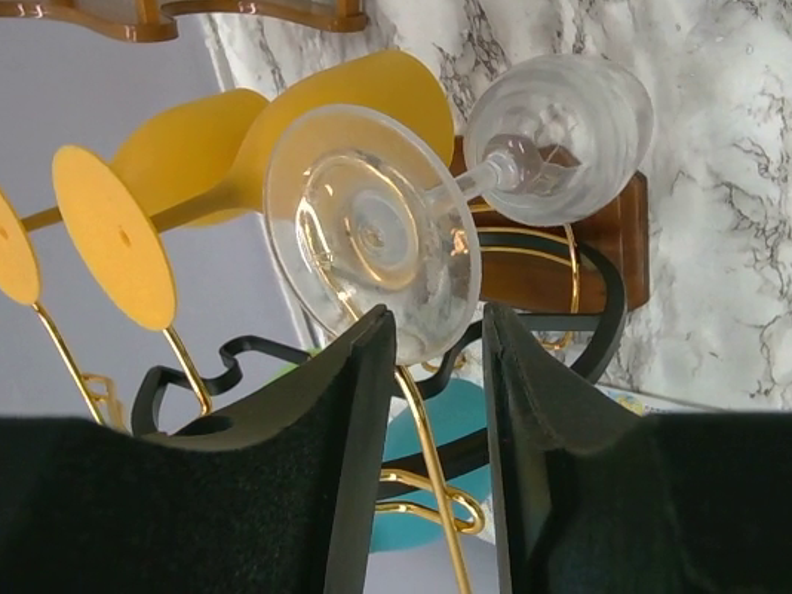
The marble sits 26.4cm from the gripper's fingertips.
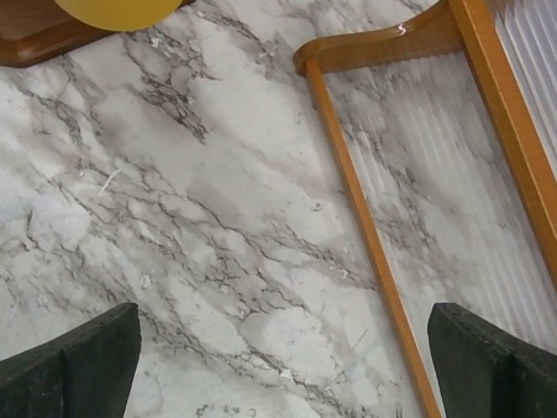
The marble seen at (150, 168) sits 25.6cm from the gripper's fingertips.
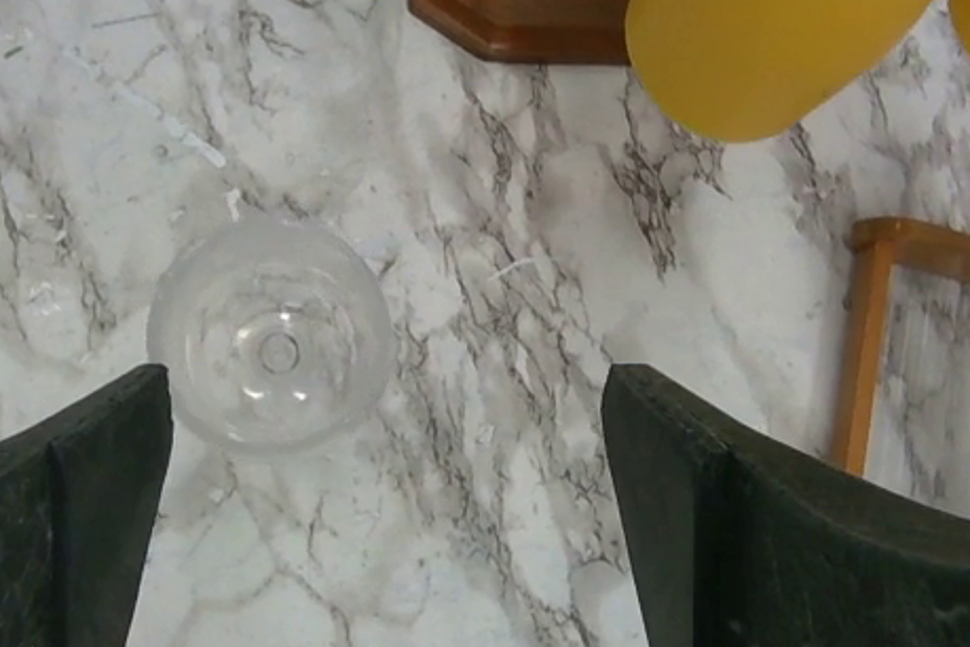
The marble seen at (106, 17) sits 30.8cm from the gripper's fingertips.
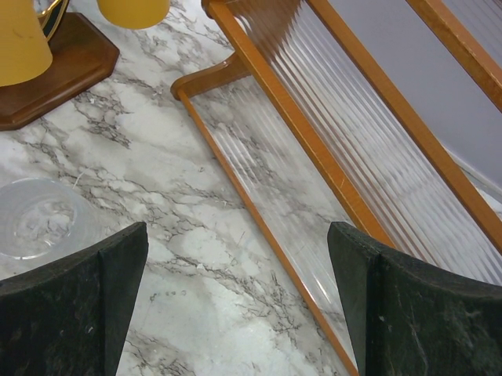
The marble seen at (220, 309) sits 26.5cm from the gripper's fingertips.
